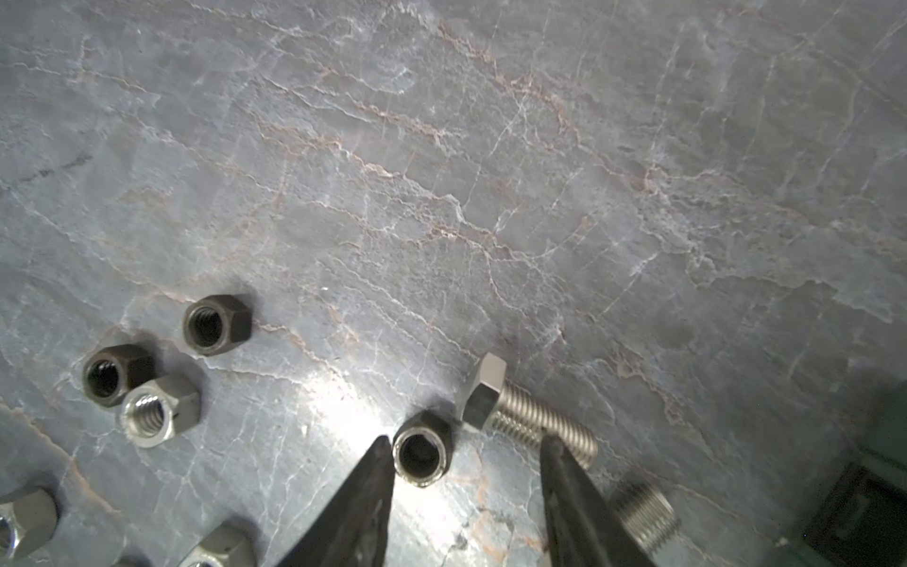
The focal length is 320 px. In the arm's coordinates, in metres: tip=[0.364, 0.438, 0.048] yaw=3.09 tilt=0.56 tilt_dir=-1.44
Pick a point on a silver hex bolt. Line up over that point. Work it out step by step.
Silver hex bolt: pixel (531, 417)
Where the gripper would land: (468, 426)
Gap right in the picture ≈ 0.023 m
Gap up in the picture ≈ 0.004 m
Picture right, in the arm's axes = (cos(yaw), sin(yaw)) = (cos(3.09), sin(3.09)) = (-0.999, 0.052)
Picture up, in the arm's axes = (-sin(yaw), cos(yaw)) = (-0.052, -0.999)
Move = gap right × picture right + gap up × picture up = 0.023 × (-0.999, 0.052) + 0.004 × (-0.052, -0.999) = (-0.023, -0.003) m
Target = tip + move = (0.364, 0.438) + (-0.023, -0.003) = (0.341, 0.435) m
Distance to move = √((-0.023)² + (-0.003)²) = 0.023 m
Lined up before moving (within 0.02 m)? 0.023 ≥ 0.02, so no
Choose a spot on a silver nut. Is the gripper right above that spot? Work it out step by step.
Silver nut: pixel (157, 412)
Where the gripper would land: (468, 426)
Gap right in the picture ≈ -0.136 m
Gap up in the picture ≈ -0.003 m
Picture right, in the arm's axes = (cos(yaw), sin(yaw)) = (cos(3.09), sin(3.09)) = (-0.999, 0.052)
Picture up, in the arm's axes = (-sin(yaw), cos(yaw)) = (-0.052, -0.999)
Move = gap right × picture right + gap up × picture up = -0.136 × (-0.999, 0.052) + (-0.003) × (-0.052, -0.999) = (0.136, -0.004) m
Target = tip + move = (0.364, 0.438) + (0.136, -0.004) = (0.500, 0.434) m
Distance to move = √(0.136² + (-0.004)²) = 0.136 m
Lined up (within 0.02 m)? 0.136 ≥ 0.02, so no
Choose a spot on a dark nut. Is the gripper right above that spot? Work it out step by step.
Dark nut: pixel (422, 453)
Where the gripper would land: (468, 426)
Gap right in the picture ≈ -0.019 m
Gap up in the picture ≈ -0.013 m
Picture right, in the arm's axes = (cos(yaw), sin(yaw)) = (cos(3.09), sin(3.09)) = (-0.999, 0.052)
Picture up, in the arm's axes = (-sin(yaw), cos(yaw)) = (-0.052, -0.999)
Move = gap right × picture right + gap up × picture up = -0.019 × (-0.999, 0.052) + (-0.013) × (-0.052, -0.999) = (0.020, 0.012) m
Target = tip + move = (0.364, 0.438) + (0.020, 0.012) = (0.384, 0.450) m
Distance to move = √(0.020² + 0.012²) = 0.023 m
Lined up (within 0.02 m)? 0.023 ≥ 0.02, so no
